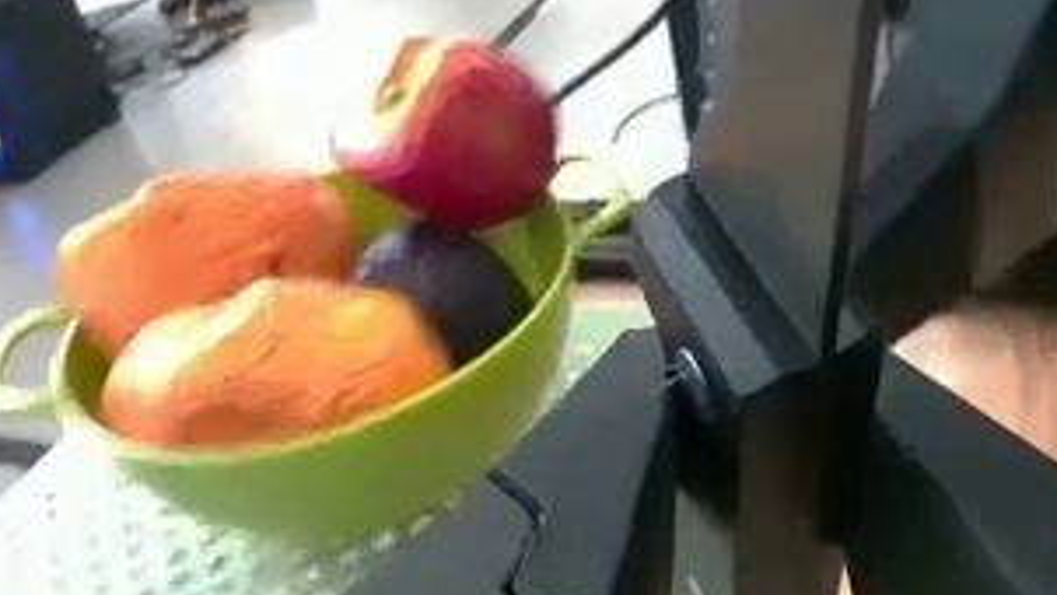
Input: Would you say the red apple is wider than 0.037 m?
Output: Yes
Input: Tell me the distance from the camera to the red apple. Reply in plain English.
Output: The red apple appears at a camera distance of 0.327 m.
